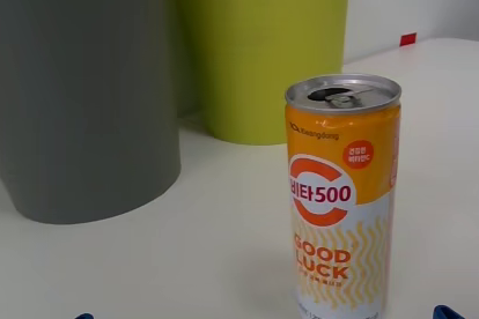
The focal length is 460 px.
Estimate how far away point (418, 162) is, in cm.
42.5
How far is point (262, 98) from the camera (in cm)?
45.6
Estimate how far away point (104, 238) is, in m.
0.36
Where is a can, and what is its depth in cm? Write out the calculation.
Location: (341, 202)
Edge pixels: (292, 205), (392, 205)
Size in pixels = 392 − 292 = 100 px
True size ≈ 4.8 cm
Depth = focal length × true size ÷ size in pixels = 460 × 4.8 ÷ 100 = 22.1 cm
